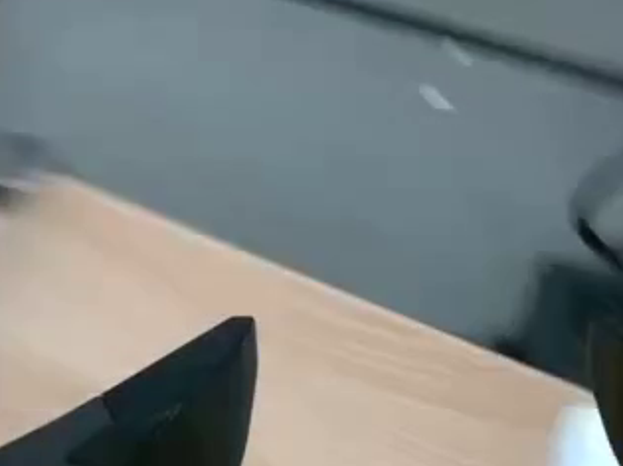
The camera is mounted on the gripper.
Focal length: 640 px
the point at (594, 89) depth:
1.6 m
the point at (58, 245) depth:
0.4 m
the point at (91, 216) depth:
0.4 m
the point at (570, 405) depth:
0.3 m
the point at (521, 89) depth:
1.6 m
